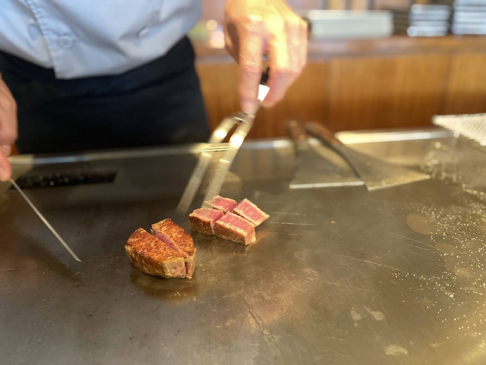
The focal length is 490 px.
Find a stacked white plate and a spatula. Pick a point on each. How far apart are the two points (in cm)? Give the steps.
Stacked white plate: at (351, 24), depth ≈ 118.1 cm
Spatula: at (367, 163), depth ≈ 74.2 cm
Gap in the image plane ≈ 35.9 cm
Depth gap = 118.1 - 74.2 = 43.9 cm
Total distance = √(gap in the image plane² + depth gap²) = √(35.9² + 43.9²) = 56.7 cm
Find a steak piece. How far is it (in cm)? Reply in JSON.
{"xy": [154, 255], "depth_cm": 54.3}
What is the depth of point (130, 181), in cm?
73.2
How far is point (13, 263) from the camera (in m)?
0.58
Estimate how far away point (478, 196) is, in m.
0.66
